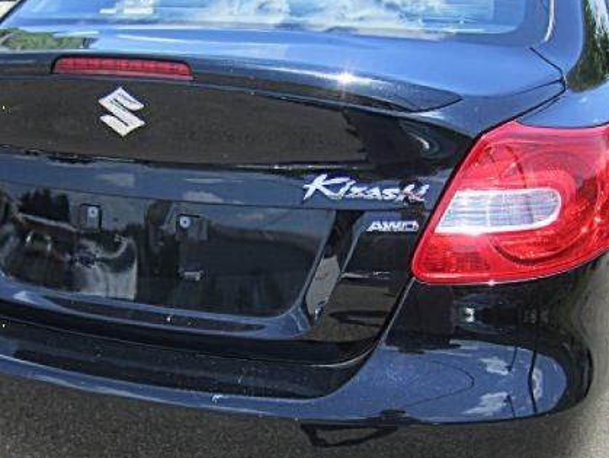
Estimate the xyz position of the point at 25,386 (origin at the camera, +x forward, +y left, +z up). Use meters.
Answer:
(1.98, 0.56, -0.31)

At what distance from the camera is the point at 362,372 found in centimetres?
182

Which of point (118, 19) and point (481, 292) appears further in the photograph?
point (118, 19)

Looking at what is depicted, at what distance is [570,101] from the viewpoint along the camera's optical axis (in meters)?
2.03

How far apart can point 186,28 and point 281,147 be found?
1.86ft

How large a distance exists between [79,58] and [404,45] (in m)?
0.68

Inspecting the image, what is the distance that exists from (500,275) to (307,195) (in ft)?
1.25

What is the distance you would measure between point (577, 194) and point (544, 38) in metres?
0.53

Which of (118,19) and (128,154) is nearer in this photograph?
(128,154)

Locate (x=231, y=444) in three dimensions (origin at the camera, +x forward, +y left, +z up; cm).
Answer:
(185, 14, -40)

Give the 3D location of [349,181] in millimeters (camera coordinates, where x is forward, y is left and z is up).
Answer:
(1825, -82, 87)

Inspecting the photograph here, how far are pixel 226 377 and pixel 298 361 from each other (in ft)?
0.46

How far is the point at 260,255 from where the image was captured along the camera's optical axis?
1889 millimetres

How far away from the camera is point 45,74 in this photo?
6.70 feet

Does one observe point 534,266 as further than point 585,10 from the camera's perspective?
No

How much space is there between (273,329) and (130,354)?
0.30 meters

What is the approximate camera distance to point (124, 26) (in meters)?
2.32

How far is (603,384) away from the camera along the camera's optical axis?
6.37 ft

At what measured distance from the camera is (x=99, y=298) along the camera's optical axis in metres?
2.01

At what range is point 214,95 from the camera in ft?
6.26

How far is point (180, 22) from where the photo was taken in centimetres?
238
